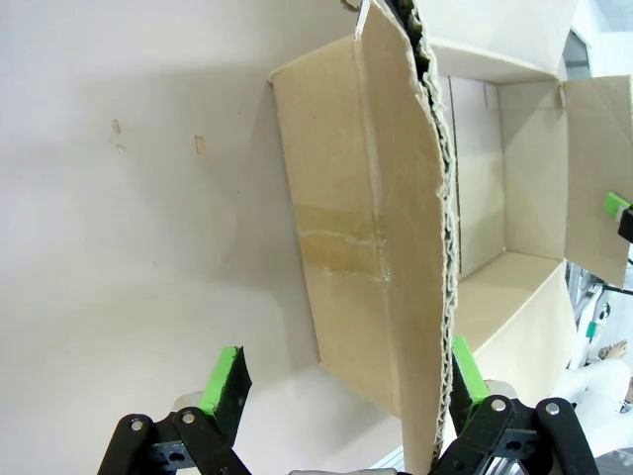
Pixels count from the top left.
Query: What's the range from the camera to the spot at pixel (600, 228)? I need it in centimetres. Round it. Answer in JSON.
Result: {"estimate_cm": 33}
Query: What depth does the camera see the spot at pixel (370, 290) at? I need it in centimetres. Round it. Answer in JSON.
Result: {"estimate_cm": 21}
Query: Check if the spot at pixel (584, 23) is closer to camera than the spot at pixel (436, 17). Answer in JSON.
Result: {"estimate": false}
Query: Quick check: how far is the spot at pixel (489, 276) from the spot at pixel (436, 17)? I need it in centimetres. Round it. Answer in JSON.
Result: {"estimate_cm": 33}
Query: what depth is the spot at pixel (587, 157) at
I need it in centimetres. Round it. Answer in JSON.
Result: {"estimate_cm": 33}
